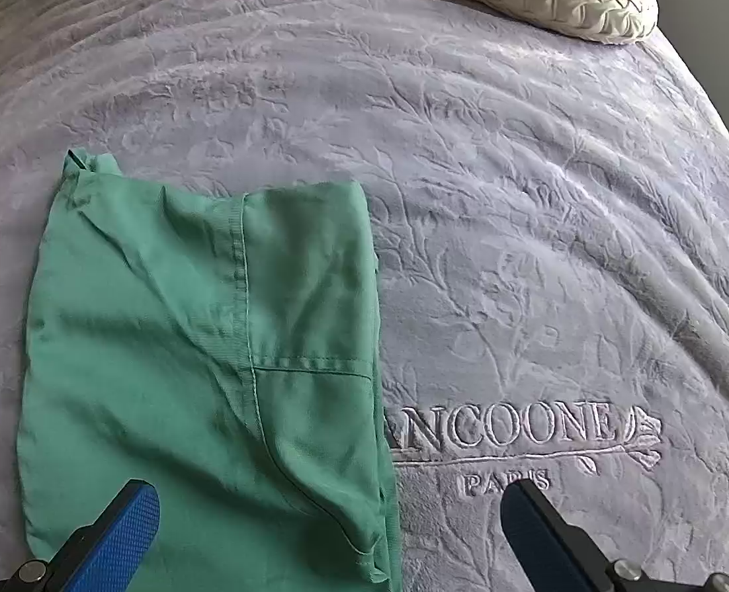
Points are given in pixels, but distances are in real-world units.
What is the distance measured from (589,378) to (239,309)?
0.794 ft

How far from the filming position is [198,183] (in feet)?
1.00

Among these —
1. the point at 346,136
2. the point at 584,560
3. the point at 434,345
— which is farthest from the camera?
the point at 346,136

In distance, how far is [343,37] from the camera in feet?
1.22

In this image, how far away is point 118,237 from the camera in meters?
0.24

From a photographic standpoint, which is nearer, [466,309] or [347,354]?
[347,354]

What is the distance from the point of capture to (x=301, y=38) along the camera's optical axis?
37.3 centimetres

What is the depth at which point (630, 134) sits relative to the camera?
342 millimetres

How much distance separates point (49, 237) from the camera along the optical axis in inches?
9.48

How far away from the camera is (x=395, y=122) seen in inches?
12.85

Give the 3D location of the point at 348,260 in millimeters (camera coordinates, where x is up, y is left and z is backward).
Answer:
(20, 9, -230)

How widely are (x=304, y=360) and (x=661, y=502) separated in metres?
0.28

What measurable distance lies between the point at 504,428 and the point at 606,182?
9.92 inches

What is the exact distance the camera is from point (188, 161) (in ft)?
1.03

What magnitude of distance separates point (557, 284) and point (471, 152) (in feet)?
0.42

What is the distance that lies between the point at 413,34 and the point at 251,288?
0.34 metres

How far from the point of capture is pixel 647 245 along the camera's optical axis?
29.8 cm

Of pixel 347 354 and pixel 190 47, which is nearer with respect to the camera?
pixel 347 354

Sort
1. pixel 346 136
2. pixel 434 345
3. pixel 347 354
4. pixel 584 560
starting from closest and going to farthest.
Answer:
pixel 584 560
pixel 347 354
pixel 434 345
pixel 346 136

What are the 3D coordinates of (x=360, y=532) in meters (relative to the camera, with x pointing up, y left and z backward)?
(-0.106, 0.000, -0.161)

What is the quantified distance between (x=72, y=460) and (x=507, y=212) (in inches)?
13.69

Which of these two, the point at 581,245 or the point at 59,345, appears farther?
the point at 581,245

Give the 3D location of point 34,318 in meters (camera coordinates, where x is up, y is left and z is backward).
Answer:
(-0.006, 0.233, -0.220)
